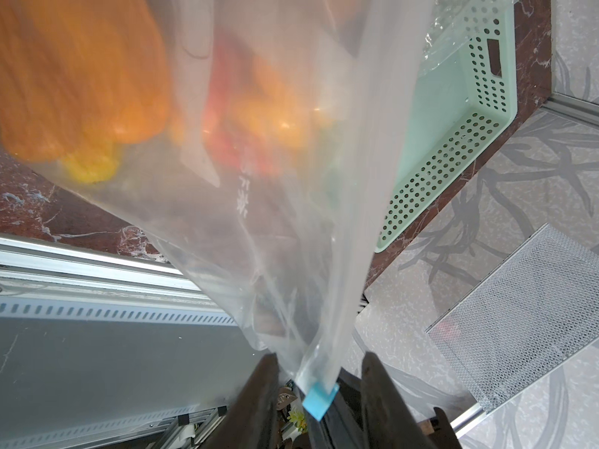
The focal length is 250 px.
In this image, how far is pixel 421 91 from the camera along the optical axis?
0.405 meters

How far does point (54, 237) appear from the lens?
335 millimetres

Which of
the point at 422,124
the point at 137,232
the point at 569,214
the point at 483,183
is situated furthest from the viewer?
the point at 483,183

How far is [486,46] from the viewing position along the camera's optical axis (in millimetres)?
348

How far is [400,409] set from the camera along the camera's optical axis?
0.215ft

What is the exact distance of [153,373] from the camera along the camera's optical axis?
581 millimetres

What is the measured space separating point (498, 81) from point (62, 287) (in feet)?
2.320

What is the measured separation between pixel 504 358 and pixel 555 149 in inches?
19.73

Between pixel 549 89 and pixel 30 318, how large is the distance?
1066 mm

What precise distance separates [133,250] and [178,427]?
0.631m

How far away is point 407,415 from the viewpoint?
0.210ft

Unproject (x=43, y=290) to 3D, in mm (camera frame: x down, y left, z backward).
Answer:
(83, 343, -368)

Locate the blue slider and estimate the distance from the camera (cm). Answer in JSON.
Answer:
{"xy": [319, 403], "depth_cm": 10.4}

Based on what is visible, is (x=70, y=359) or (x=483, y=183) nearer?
(x=70, y=359)

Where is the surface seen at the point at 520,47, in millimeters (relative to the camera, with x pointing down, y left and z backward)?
(-310, -414, -436)

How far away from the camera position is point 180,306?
48.8 centimetres

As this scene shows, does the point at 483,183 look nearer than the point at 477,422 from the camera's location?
No

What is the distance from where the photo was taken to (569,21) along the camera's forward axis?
44.4 centimetres
